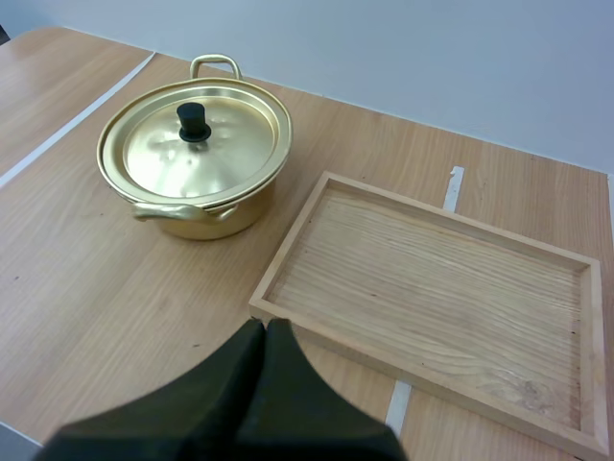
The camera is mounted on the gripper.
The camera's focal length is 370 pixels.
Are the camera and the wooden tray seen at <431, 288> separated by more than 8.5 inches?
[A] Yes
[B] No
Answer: [A]
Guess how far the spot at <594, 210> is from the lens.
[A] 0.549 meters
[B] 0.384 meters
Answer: [B]
